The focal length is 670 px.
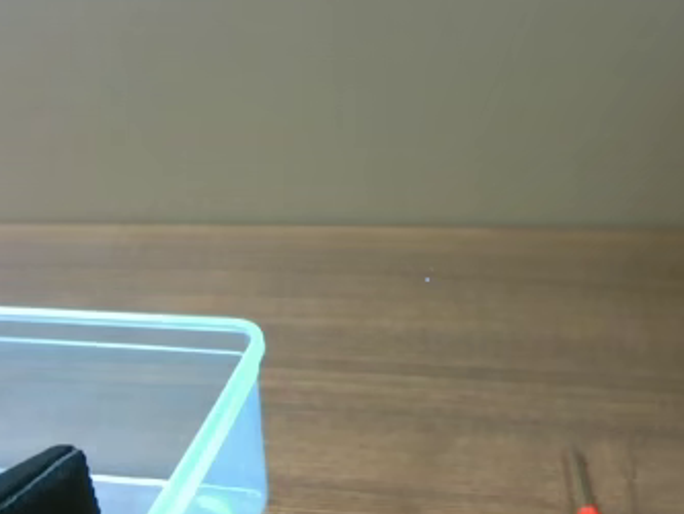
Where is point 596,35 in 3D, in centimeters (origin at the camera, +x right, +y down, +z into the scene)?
(21.5, -18.7, 53.6)

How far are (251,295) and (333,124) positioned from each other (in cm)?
18.1

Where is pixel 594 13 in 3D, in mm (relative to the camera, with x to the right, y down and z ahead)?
(211, -203, 528)

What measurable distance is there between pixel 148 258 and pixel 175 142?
11.8cm

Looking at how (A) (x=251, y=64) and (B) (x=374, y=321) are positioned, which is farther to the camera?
(A) (x=251, y=64)

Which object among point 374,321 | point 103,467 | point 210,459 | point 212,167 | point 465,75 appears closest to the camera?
point 210,459

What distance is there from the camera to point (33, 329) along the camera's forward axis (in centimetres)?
35.7

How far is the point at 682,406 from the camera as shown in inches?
14.82

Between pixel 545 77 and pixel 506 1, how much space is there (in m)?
0.073

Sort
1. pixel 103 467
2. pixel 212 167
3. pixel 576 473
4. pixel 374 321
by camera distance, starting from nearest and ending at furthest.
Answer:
1. pixel 576 473
2. pixel 103 467
3. pixel 374 321
4. pixel 212 167

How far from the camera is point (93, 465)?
0.393 metres

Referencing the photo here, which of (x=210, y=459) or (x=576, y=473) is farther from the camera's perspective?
(x=576, y=473)

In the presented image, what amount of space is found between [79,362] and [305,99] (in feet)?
1.119

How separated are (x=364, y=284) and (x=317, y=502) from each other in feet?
0.750

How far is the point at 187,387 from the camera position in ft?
1.145

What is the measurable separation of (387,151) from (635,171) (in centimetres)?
23.0

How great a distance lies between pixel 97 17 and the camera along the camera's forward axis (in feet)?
2.050

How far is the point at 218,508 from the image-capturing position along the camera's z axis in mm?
301

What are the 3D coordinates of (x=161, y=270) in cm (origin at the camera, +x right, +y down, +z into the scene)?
(-15.6, 1.1, 60.7)

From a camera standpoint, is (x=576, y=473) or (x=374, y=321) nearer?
(x=576, y=473)

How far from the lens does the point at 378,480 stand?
355 millimetres

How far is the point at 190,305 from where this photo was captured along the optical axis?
0.544m

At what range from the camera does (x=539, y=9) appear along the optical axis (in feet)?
1.760
